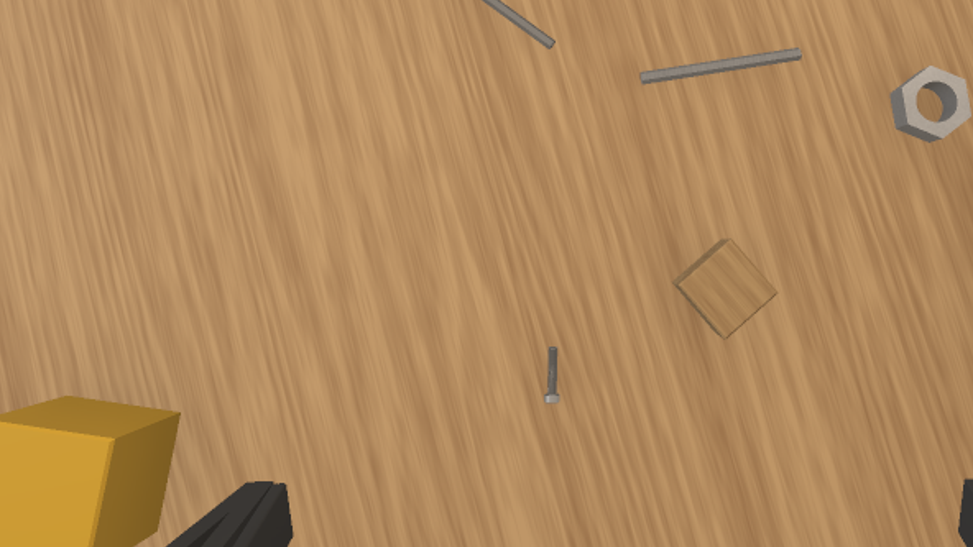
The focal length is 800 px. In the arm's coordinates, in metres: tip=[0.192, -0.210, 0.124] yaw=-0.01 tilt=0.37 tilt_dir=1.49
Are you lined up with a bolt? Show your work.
Bolt: at (553, 378)
Where the gripper would land: (609, 376)
Error right in the image ≈ -0.017 m
Error up in the image ≈ 0.000 m
Image right, in the arm's axes = (cos(yaw), sin(yaw)) = (cos(-0.01), sin(-0.01)) = (1.000, -0.010)
Image up, in the arm's axes = (-sin(yaw), cos(yaw)) = (0.010, 1.000)
Move = error right · image right + error up · image up = -0.017 · (1.000, -0.010) + 0.000 · (0.010, 1.000) = (-0.017, 0.000) m
New position = tip + move = (0.192, -0.210) + (-0.017, 0.000) = (0.175, -0.210) m
Length of the move = √((-0.017)² + 0.000²) = 0.017 m
Lined up (within 0.02 m)? 0.017 < 0.02, so yes
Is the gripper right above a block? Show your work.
Block: at (66, 480)
Where the gripper would land: (609, 376)
Error right in the image ≈ -0.138 m
Error up in the image ≈ -0.018 m
Image right, in the arm's axes = (cos(yaw), sin(yaw)) = (cos(-0.01), sin(-0.01)) = (1.000, -0.010)
Image up, in the arm's axes = (-sin(yaw), cos(yaw)) = (0.010, 1.000)
Move = error right · image right + error up · image up = -0.138 · (1.000, -0.010) + (-0.018) · (0.010, 1.000) = (-0.138, -0.017) m
New position = tip + move = (0.192, -0.210) + (-0.138, -0.017) = (0.054, -0.227) m
Length of the move = √((-0.138)² + (-0.017)²) = 0.139 m
Lined up (within 0.02 m)? 0.139 ≥ 0.02, so no
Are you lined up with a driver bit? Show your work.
Driver bit: at (720, 66)
Where the gripper would land: (609, 376)
Error right in the image ≈ 0.034 m
Error up in the image ≈ 0.093 m
Image right, in the arm's axes = (cos(yaw), sin(yaw)) = (cos(-0.01), sin(-0.01)) = (1.000, -0.010)
Image up, in the arm's axes = (-sin(yaw), cos(yaw)) = (0.010, 1.000)
Move = error right · image right + error up · image up = 0.034 · (1.000, -0.010) + 0.093 · (0.010, 1.000) = (0.035, 0.093) m
New position = tip + move = (0.192, -0.210) + (0.035, 0.093) = (0.227, -0.117) m
Length of the move = √(0.035² + 0.093²) = 0.099 m
Lined up (within 0.02 m)? 0.099 ≥ 0.02, so no
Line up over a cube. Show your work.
Cube: at (725, 288)
Where the gripper would land: (609, 376)
Error right in the image ≈ 0.032 m
Error up in the image ≈ 0.026 m
Image right, in the arm's axes = (cos(yaw), sin(yaw)) = (cos(-0.01), sin(-0.01)) = (1.000, -0.010)
Image up, in the arm's axes = (-sin(yaw), cos(yaw)) = (0.010, 1.000)
Move = error right · image right + error up · image up = 0.032 · (1.000, -0.010) + 0.026 · (0.010, 1.000) = (0.032, 0.026) m
New position = tip + move = (0.192, -0.210) + (0.032, 0.026) = (0.224, -0.184) m
Length of the move = √(0.032² + 0.026²) = 0.041 m
Already lined up (within 0.02 m)? 0.041 ≥ 0.02, so no
